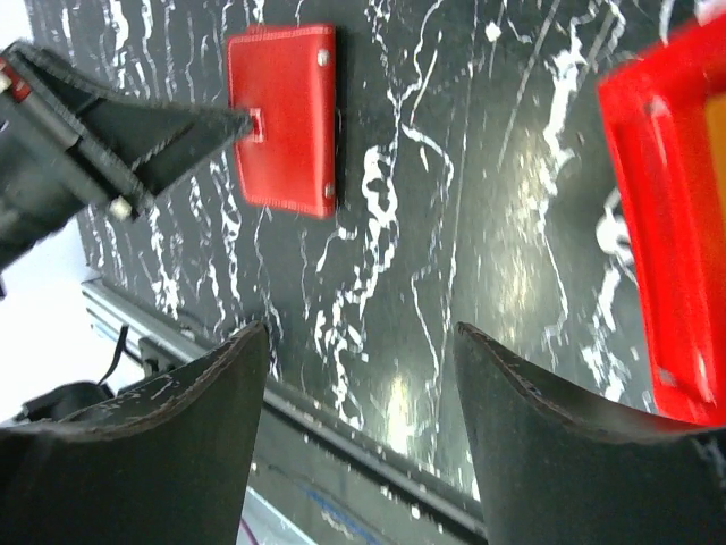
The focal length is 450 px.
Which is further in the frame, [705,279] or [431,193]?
[431,193]

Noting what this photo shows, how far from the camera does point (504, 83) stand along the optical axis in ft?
0.637

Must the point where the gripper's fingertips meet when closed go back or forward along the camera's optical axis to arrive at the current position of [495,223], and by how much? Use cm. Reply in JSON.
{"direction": "forward", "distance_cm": 6.6}

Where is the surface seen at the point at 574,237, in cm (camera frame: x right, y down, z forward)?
(9.0, -1.7, 19.3)

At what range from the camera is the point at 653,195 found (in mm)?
136

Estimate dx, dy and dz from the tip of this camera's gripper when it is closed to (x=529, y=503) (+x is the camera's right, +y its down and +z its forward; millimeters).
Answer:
(32, 23, -67)

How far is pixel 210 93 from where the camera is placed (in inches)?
13.14

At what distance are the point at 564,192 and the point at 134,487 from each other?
7.33 inches

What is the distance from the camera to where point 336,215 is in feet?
0.931

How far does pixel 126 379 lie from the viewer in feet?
2.042

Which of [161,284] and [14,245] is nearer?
[14,245]

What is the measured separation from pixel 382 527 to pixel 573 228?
0.276m

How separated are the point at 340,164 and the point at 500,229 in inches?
4.23

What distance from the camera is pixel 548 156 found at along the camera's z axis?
0.190 metres

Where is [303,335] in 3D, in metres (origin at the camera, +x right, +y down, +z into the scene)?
(-0.049, 0.045, 0.344)

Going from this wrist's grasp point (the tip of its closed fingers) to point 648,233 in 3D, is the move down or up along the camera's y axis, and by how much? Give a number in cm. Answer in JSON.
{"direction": "up", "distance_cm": 3.4}

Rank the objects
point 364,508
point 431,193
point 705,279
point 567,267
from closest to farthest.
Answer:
point 705,279 → point 567,267 → point 431,193 → point 364,508

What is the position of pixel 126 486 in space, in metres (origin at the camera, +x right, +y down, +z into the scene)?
(-0.033, 0.029, 0.060)

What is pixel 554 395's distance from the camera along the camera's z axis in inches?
3.33

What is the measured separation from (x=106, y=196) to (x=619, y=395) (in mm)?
280

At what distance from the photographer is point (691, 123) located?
0.128m

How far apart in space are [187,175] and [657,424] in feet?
0.888

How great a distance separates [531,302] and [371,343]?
4.59 inches

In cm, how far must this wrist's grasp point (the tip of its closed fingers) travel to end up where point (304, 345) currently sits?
20.6

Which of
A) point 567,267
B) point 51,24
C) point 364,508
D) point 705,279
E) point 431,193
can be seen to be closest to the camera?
point 705,279

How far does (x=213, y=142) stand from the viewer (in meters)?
0.270

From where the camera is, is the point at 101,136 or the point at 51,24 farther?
the point at 51,24
